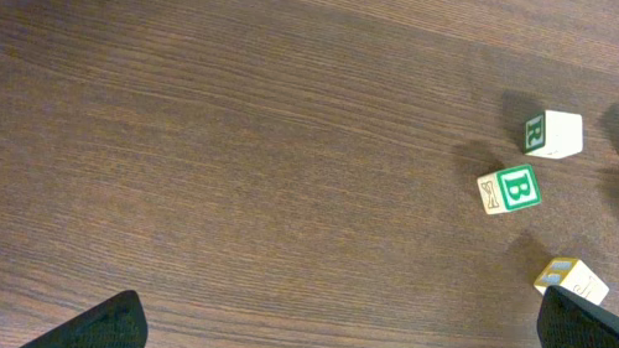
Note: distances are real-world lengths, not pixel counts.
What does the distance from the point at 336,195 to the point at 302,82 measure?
9.4 centimetres

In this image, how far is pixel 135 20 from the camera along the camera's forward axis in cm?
32.6

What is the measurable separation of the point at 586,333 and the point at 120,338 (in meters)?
0.10

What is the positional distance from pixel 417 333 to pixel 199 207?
18.5 cm

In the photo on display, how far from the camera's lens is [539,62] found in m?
0.33

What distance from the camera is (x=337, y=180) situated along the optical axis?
12.17 inches

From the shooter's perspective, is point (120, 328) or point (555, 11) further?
point (555, 11)

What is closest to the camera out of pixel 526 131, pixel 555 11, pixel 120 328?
pixel 120 328

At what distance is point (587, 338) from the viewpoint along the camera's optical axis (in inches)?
2.87

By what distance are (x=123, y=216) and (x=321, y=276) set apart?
14.9cm

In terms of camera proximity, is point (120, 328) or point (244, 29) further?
point (244, 29)

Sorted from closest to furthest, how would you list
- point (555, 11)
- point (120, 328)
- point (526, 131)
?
point (120, 328) < point (526, 131) < point (555, 11)

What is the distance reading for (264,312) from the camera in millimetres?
291

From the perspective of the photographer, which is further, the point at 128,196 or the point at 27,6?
the point at 27,6

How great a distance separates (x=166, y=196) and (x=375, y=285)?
0.548 ft

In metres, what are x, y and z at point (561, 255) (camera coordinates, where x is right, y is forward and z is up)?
(0.202, 0.305, -0.066)

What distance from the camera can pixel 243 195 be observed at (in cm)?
30.5

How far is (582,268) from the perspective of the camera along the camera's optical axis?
0.895 feet

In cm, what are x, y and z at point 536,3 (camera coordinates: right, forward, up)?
(20.6, 34.3, 15.5)

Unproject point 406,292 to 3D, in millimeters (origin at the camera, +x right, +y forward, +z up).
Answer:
(73, 296, -89)

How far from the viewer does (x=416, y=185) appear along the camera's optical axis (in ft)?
1.02

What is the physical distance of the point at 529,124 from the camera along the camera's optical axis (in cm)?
31.4
